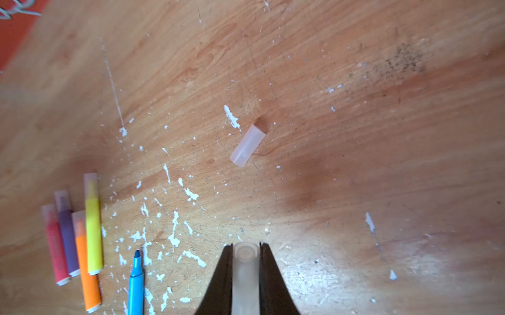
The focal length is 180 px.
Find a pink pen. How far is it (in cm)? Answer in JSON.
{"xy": [53, 232], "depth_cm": 31.0}
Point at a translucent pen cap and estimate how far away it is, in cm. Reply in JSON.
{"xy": [253, 137], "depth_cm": 15.9}
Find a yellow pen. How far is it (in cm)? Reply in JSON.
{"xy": [93, 232], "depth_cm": 25.7}
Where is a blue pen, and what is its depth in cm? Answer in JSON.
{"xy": [135, 294], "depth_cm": 21.1}
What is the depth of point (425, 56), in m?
0.118
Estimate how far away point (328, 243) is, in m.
0.136
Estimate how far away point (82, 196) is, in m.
0.292
